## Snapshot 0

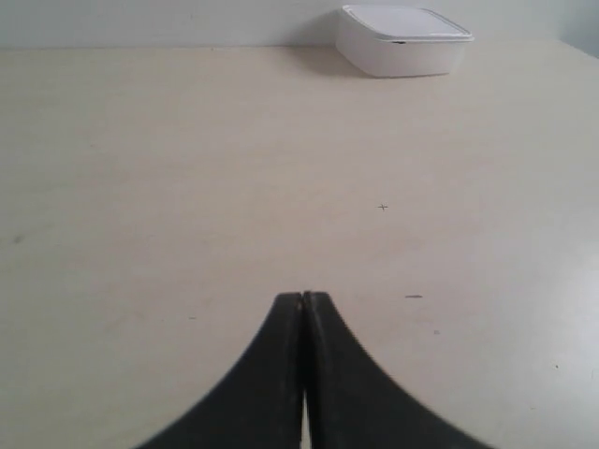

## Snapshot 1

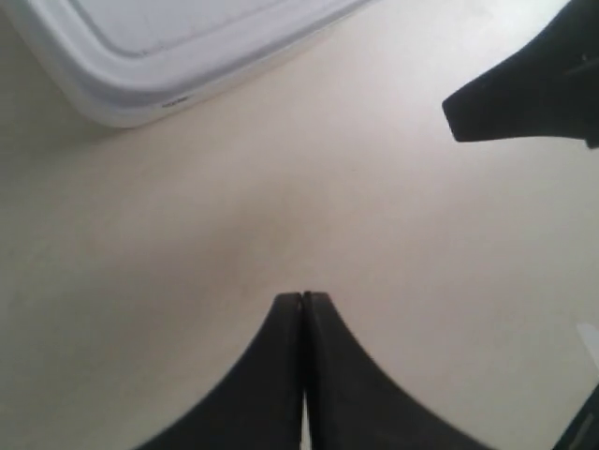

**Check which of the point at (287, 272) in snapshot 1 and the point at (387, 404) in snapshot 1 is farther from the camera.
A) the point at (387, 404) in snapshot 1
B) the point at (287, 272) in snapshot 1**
B)

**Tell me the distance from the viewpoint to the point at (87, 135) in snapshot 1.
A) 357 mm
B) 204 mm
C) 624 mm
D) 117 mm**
B)

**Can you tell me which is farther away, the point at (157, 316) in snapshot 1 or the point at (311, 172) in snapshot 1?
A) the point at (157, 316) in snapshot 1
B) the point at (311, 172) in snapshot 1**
B)

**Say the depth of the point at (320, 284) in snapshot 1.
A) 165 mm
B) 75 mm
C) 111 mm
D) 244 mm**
D)

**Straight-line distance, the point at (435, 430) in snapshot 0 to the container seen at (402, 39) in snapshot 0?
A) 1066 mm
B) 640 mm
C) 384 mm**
B)

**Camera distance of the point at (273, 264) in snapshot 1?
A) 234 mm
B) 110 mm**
A)

